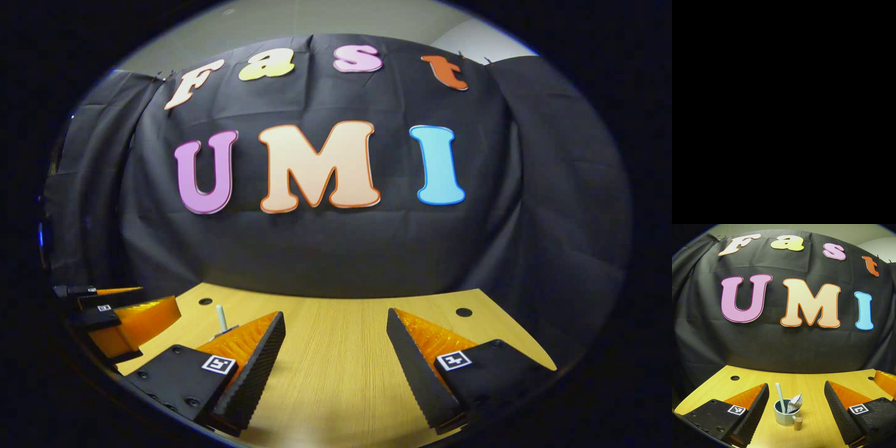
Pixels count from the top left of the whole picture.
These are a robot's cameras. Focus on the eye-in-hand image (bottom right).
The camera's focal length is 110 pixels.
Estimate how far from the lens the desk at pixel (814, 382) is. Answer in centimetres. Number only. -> 52.4
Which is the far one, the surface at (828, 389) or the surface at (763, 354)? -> surface at (763, 354)
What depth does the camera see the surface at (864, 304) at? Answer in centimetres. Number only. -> 53.6
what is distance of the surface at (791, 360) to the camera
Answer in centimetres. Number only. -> 61.5
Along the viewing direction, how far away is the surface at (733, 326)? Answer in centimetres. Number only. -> 55.2
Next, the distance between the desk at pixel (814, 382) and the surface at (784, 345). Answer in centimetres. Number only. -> 28.8
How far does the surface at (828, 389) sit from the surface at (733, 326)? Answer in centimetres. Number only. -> 56.6
